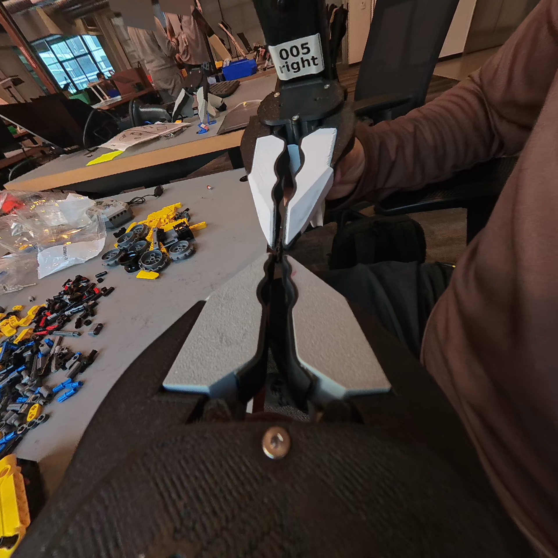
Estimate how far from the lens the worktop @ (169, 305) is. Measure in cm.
28.9 centimeters.
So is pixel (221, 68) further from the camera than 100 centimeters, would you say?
Yes.
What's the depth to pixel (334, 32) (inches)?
93.8 inches.
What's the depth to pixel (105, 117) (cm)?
79.1 centimeters.
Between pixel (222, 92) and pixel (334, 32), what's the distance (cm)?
229.4 centimeters.
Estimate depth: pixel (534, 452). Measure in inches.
5.5 inches.
